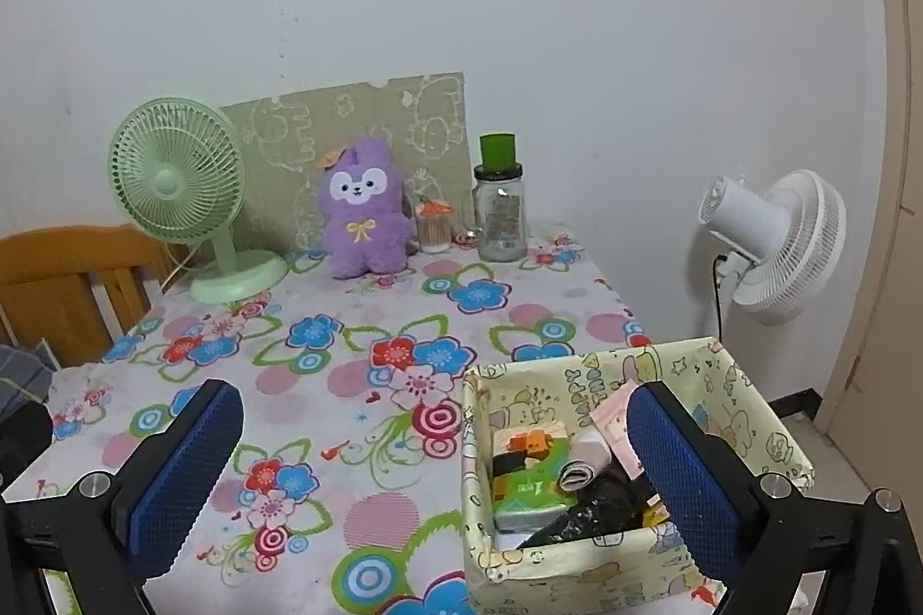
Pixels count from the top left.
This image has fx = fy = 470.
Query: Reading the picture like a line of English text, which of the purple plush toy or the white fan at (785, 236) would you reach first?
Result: the purple plush toy
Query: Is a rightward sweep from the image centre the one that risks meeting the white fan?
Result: yes
